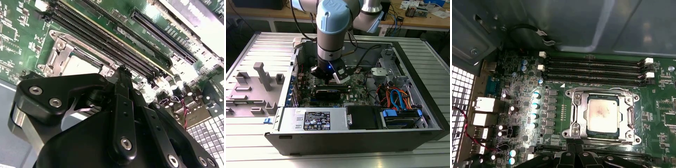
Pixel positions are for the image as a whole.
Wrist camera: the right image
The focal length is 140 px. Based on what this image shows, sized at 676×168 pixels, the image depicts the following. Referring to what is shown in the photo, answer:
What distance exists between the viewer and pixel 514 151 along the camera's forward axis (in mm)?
174

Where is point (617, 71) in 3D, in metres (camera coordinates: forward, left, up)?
(0.200, -0.078, 0.021)

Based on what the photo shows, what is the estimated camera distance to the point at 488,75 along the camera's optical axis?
196 millimetres

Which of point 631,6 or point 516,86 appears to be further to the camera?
point 516,86

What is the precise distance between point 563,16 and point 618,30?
63mm

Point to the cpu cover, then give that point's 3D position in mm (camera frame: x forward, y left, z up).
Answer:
[580, 114], at (183, -21, -38)

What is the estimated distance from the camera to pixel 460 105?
0.149 metres

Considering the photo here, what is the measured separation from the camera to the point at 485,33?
14.1cm

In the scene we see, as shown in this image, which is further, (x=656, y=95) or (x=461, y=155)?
(x=656, y=95)

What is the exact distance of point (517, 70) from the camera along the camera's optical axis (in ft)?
0.681

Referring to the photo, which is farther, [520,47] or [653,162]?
[520,47]

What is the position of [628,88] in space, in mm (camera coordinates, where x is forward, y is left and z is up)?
(195, -91, -4)

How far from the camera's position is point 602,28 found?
15.6 cm

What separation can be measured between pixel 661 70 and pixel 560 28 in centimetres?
15.8

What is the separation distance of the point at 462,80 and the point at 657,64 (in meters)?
0.256

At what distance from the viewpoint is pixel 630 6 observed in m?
0.122

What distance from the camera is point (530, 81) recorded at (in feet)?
0.666

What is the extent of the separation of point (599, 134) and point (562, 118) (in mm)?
53
